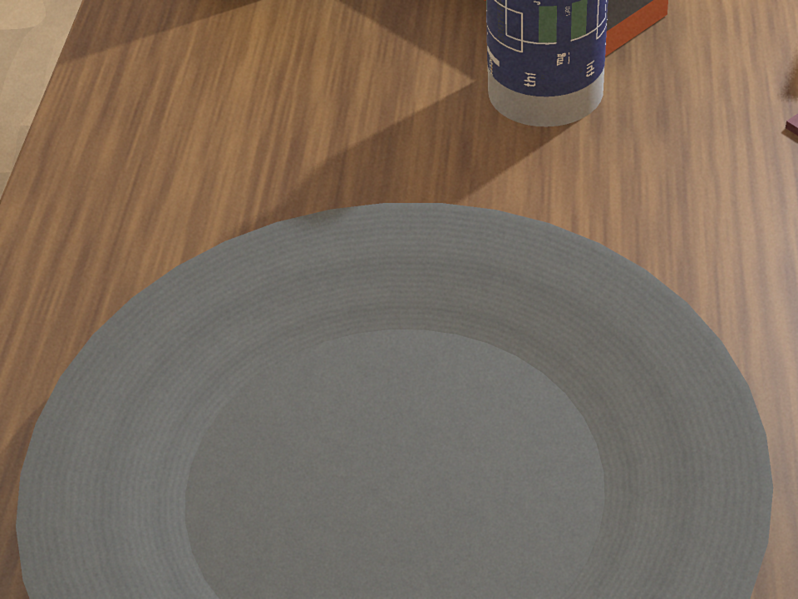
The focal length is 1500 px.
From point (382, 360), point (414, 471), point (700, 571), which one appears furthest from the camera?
point (382, 360)

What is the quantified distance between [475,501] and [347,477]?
41 millimetres

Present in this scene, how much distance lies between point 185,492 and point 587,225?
0.592 ft

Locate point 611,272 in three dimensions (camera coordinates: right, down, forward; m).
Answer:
(0.072, -0.009, 0.509)

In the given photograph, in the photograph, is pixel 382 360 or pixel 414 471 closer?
pixel 414 471

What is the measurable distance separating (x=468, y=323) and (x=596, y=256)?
0.050 m

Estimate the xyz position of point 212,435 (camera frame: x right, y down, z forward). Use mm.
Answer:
(-61, 44, 486)

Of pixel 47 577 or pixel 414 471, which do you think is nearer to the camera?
pixel 47 577

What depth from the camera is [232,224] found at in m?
0.562

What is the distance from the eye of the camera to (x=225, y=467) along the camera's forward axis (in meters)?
0.477

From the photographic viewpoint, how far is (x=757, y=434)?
455mm

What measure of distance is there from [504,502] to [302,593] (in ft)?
0.224

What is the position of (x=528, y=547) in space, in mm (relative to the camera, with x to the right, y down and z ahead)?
(39, 74, 449)

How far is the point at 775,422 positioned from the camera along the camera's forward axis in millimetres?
481

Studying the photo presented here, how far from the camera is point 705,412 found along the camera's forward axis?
467mm

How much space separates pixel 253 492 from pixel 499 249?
12.4 centimetres

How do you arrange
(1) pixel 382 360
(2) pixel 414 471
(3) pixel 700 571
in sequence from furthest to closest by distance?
1. (1) pixel 382 360
2. (2) pixel 414 471
3. (3) pixel 700 571

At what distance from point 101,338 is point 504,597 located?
0.162 metres

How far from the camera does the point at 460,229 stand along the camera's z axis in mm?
529

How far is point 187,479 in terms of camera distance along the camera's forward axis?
0.474m

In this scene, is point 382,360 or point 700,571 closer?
point 700,571

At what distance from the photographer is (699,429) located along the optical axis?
463 millimetres

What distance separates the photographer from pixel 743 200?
1.820 feet
